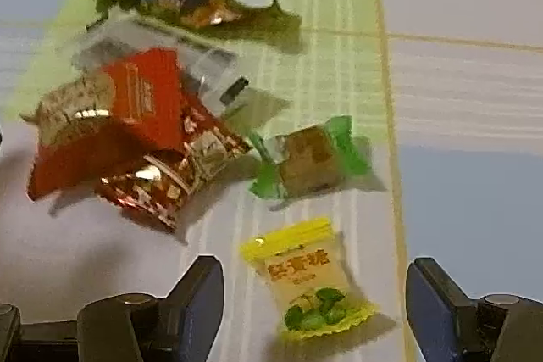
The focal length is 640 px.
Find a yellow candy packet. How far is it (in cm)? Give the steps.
Location: (302, 265)
Endpoints: (273, 297), (344, 262)
Span in the image = √((344 - 273)² + (297 - 262)²) = 79 px
Actual span ≈ 2.5 cm
Distance = focal length × actual span / span in the image = 640 × 2.5 / 79 = 20.3 cm
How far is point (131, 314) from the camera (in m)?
0.091
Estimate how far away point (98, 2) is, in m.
0.322
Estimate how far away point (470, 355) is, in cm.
9.3
